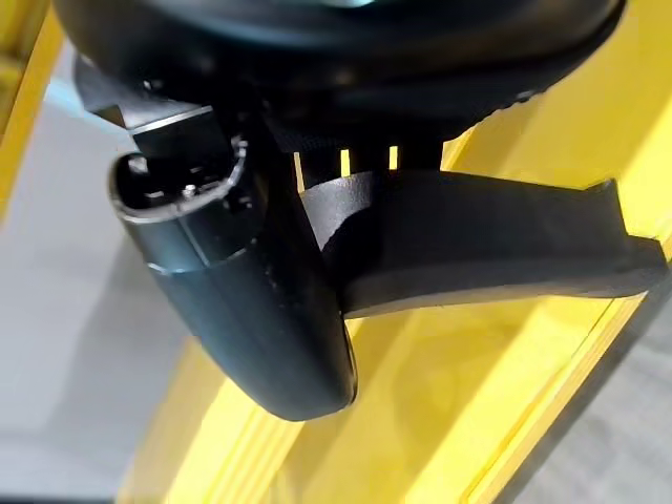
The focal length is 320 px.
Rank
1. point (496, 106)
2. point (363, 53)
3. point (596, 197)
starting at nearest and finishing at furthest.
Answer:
point (363, 53)
point (496, 106)
point (596, 197)

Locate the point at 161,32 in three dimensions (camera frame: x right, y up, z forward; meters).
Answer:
(-0.025, 0.033, 0.047)

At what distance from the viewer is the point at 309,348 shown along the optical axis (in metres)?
0.07

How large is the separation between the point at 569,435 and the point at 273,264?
72.5 cm

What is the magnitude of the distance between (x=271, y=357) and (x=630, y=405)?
692mm

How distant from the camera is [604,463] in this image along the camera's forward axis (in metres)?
0.51

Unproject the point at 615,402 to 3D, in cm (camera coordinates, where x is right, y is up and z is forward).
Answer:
(46.9, -23.8, 52.2)

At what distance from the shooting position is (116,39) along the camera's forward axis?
4.8 centimetres

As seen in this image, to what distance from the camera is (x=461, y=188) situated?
0.11m

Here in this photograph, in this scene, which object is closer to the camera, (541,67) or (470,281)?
(541,67)

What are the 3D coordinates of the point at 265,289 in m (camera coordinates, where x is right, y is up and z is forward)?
(-0.013, -0.006, 0.061)

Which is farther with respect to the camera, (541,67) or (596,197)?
(596,197)

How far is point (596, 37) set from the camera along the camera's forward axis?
0.06m

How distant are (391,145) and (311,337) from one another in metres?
0.06

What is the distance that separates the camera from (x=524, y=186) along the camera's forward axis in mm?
113

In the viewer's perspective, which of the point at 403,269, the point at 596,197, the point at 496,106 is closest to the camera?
the point at 496,106

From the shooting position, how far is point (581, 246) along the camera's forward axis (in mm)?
116

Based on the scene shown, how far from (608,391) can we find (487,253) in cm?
64.0

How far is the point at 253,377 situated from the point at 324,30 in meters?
0.07

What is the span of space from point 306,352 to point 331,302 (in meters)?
0.01

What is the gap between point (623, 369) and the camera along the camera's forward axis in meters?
0.53

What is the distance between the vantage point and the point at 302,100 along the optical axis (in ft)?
0.19

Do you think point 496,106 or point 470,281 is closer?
point 496,106
